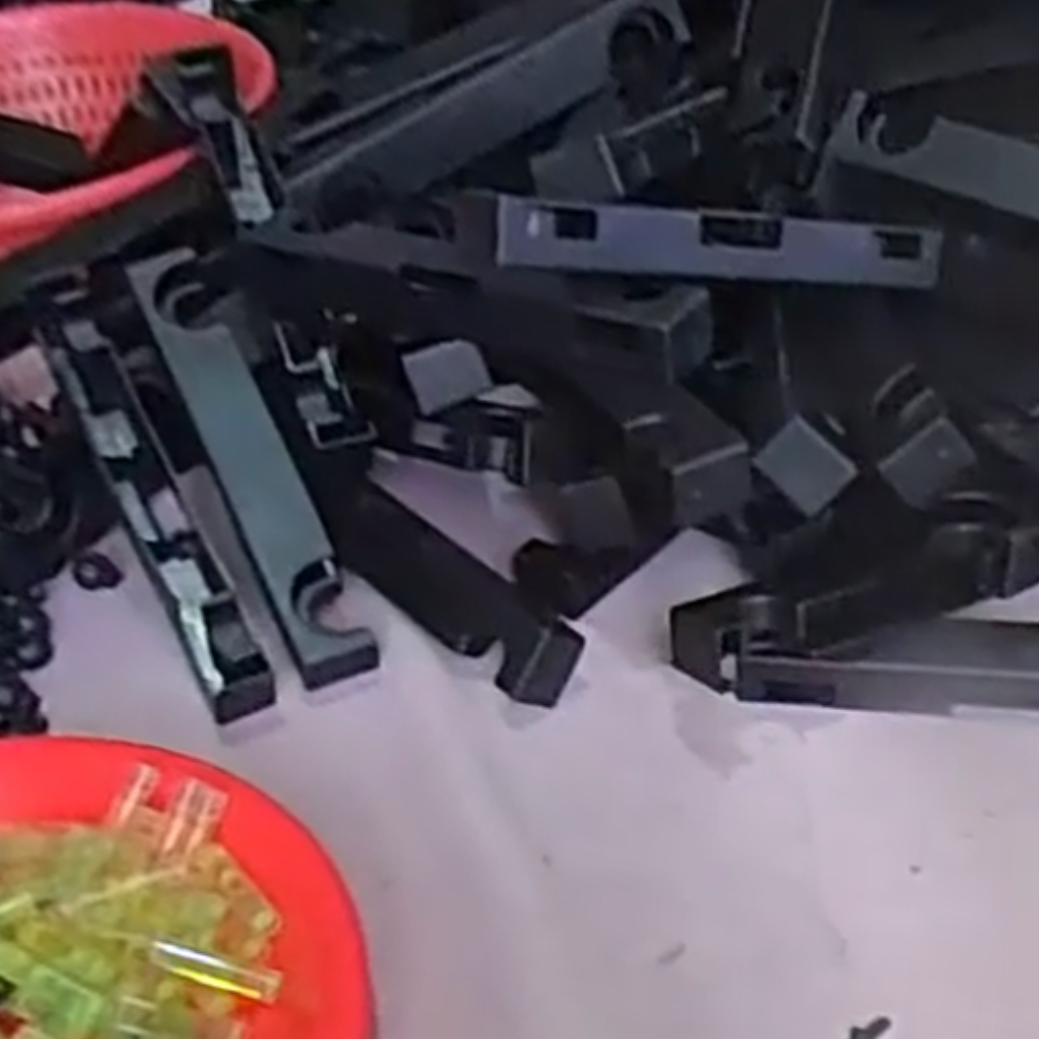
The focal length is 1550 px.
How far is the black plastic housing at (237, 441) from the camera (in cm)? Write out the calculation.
Edge pixels: (159, 257), (345, 677)
Physical size ≈ 18.4 cm
Apparent size = √((345 − 159)² + (677 − 257)²) = 459 px
Depth = focal length × physical size ÷ apparent size = 1550 × 18.4 ÷ 459 = 62.1 cm
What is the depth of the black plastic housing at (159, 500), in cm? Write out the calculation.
Edge pixels: (63, 319), (252, 713)
Physical size ≈ 17.3 cm
Apparent size = √((252 − 63)² + (713 − 319)²) = 437 px
Depth = focal length × physical size ÷ apparent size = 1550 × 17.3 ÷ 437 = 61.4 cm
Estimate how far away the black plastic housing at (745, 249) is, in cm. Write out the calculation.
Edge pixels: (495, 230), (940, 260)
Physical size ≈ 16.5 cm
Apparent size = √((940 − 495)² + (260 − 230)²) = 446 px
Depth = focal length × physical size ÷ apparent size = 1550 × 16.5 ÷ 446 = 57.3 cm
